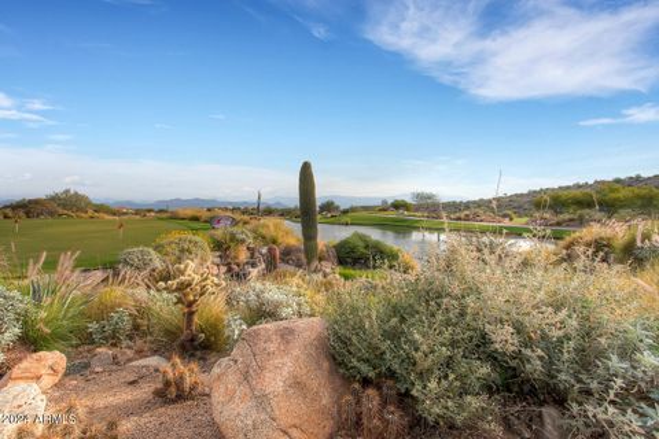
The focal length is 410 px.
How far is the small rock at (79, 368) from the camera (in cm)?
500.4
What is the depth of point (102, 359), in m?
5.086
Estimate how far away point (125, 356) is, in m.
5.273
